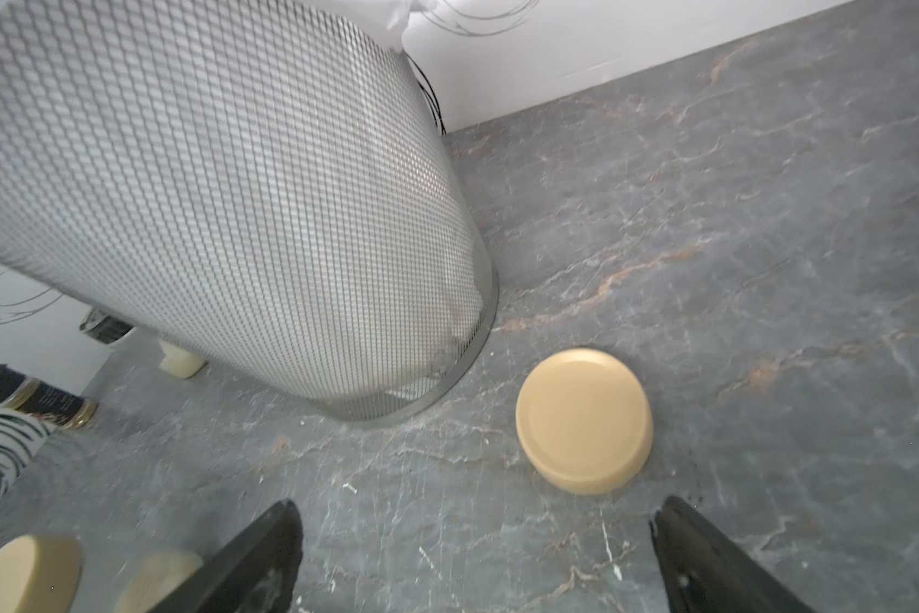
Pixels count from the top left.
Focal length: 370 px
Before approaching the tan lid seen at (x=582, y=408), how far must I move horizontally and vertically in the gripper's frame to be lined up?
2.5 inches right, 2.6 inches down
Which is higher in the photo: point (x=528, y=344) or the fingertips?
point (x=528, y=344)
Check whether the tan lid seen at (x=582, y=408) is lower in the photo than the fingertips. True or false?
false
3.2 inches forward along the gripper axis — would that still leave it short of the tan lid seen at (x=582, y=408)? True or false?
true
